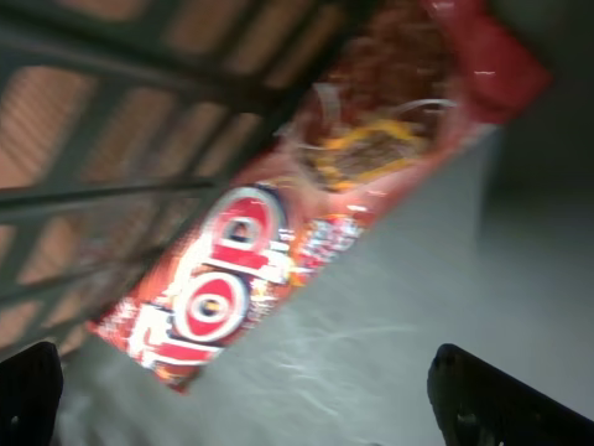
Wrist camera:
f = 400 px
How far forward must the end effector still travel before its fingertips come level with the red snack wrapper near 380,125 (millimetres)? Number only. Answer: 47
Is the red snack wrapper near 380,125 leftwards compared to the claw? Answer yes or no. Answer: no
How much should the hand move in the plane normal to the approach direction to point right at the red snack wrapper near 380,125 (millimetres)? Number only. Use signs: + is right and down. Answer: 41, -46
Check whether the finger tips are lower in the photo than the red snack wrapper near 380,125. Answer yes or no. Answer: yes
